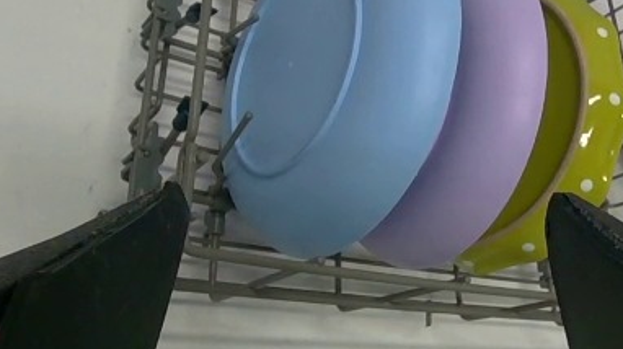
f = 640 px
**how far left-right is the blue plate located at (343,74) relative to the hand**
Probably 1.7 centimetres left.

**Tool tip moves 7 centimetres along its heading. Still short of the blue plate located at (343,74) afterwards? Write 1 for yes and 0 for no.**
1

